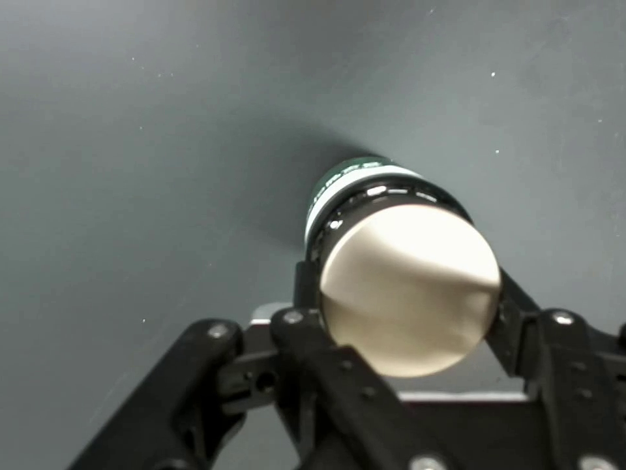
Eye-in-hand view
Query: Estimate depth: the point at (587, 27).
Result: ~23.5 cm.
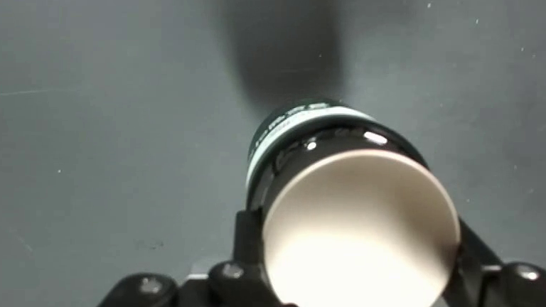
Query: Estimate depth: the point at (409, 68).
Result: ~31.4 cm.
